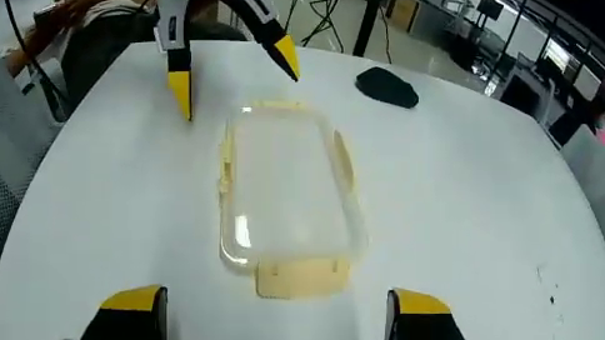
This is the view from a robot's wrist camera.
**Determine the physical width of the container near (289, 188). In metres, please. A rough figure will do.**
approximately 0.12m

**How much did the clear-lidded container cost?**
The photo can't tell.

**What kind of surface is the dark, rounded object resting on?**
It is resting on a smooth white tabletop.

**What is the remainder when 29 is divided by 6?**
The remainder is 5.

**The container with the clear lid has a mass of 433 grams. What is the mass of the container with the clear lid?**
433 grams

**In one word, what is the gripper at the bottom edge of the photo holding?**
Nothing

